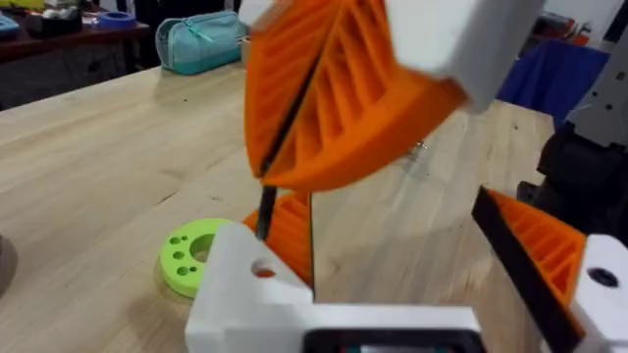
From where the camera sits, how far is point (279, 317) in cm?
9.9

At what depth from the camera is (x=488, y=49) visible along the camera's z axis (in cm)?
9.4

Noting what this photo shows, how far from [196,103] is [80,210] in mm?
297

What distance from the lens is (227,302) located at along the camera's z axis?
0.358 ft

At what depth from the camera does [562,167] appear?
373 millimetres

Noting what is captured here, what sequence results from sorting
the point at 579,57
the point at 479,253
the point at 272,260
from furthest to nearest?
the point at 579,57 > the point at 479,253 > the point at 272,260

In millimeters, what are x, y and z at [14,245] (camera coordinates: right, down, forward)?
(-276, 61, 332)

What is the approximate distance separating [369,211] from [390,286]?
0.375ft

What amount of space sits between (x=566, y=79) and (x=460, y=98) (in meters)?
1.391

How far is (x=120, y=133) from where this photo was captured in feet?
1.680

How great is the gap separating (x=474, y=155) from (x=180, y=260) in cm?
50.5

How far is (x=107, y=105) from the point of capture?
0.574 meters

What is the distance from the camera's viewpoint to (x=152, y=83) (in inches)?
26.16

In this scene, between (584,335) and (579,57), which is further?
(579,57)

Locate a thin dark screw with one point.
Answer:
(265,208)

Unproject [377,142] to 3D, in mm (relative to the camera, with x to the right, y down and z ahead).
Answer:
(20, -11, 107)

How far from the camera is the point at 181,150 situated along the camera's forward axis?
49.8 cm
